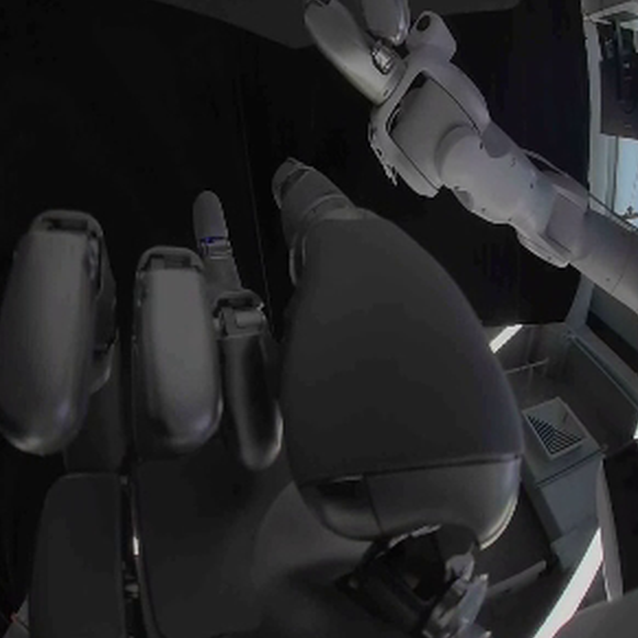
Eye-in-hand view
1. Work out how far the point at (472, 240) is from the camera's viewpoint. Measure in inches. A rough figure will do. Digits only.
43
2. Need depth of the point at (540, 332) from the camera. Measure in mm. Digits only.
2376
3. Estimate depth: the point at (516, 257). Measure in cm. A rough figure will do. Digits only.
115
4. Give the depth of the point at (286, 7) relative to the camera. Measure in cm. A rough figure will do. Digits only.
41
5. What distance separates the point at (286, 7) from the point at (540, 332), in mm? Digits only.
2958
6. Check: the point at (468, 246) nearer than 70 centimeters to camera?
no
